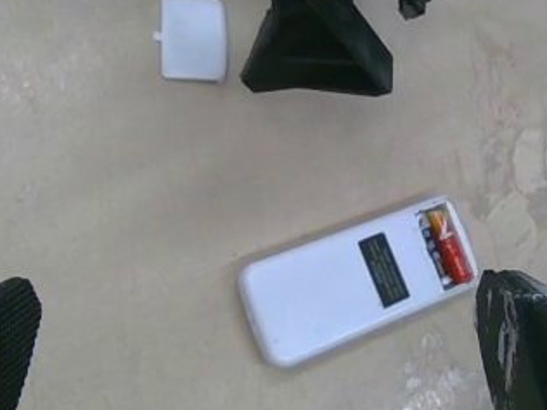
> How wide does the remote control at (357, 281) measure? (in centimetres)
5.5 centimetres
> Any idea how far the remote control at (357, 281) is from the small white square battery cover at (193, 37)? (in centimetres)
15.7 centimetres
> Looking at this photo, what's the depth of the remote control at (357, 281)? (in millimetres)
382 millimetres
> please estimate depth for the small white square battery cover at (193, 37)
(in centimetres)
40.3 centimetres
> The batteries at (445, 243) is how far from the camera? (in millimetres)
412 millimetres
